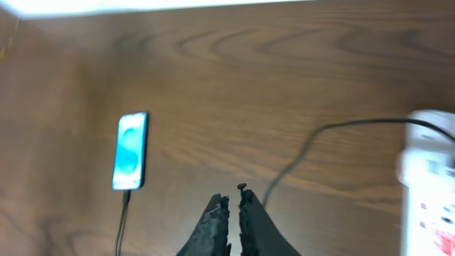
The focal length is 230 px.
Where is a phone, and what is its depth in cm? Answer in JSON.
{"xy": [133, 123], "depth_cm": 49.5}
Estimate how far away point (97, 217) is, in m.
0.477
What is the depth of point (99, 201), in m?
0.485
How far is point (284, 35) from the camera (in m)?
0.434
